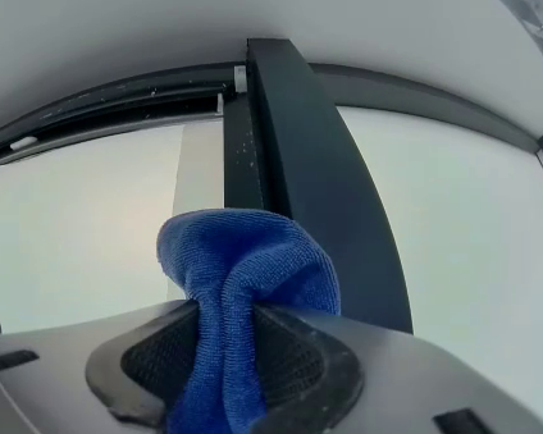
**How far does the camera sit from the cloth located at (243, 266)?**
Maybe 9.7 centimetres.

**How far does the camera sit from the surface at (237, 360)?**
Maybe 9.3 centimetres.

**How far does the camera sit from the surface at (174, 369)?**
Maybe 7.1 centimetres.

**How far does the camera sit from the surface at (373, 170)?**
Maybe 32.4 centimetres.

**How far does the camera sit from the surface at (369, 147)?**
Maybe 34.7 centimetres.

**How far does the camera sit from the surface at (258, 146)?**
Maybe 20.0 centimetres.

